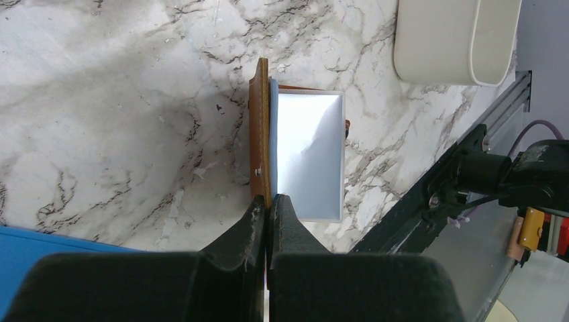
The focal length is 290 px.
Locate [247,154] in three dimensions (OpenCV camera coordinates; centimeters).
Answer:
(-3.0, -0.8, 22.3)

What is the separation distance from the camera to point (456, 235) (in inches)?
20.37

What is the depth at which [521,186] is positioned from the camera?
36.1cm

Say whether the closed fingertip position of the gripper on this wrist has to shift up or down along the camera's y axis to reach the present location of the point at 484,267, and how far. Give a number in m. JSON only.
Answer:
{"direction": "down", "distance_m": 0.219}

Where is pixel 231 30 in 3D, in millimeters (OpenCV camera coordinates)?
(-38, -91, 196)

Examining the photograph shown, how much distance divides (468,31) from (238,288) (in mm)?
286

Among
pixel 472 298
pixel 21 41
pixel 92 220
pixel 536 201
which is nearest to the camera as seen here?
pixel 21 41

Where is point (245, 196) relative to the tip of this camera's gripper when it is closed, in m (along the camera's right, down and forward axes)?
(-0.026, 0.007, 0.081)

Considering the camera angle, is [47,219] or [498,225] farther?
[498,225]

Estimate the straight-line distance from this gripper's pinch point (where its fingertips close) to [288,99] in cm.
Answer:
7.6

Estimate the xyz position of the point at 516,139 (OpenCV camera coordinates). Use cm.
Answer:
(50.0, -5.5, 62.8)

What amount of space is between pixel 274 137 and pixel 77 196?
118mm

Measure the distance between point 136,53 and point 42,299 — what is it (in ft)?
0.545

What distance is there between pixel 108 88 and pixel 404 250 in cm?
39.4

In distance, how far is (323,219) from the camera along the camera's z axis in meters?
0.203

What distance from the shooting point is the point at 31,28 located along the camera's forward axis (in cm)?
13.6

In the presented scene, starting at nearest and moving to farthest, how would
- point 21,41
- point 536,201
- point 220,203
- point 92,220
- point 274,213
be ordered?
point 274,213 → point 21,41 → point 92,220 → point 220,203 → point 536,201

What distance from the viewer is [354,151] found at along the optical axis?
11.86 inches

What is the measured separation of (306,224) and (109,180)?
0.171 metres

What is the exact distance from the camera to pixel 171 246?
199mm

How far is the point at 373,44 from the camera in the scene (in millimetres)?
288

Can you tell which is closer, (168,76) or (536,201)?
(168,76)

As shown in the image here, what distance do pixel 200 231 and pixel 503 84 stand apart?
0.593 meters

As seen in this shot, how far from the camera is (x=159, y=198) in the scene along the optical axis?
18.8 cm

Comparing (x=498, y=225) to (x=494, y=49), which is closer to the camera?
(x=494, y=49)

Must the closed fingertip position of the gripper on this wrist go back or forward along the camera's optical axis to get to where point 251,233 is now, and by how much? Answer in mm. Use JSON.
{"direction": "back", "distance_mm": 57}

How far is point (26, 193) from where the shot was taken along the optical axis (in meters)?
0.146
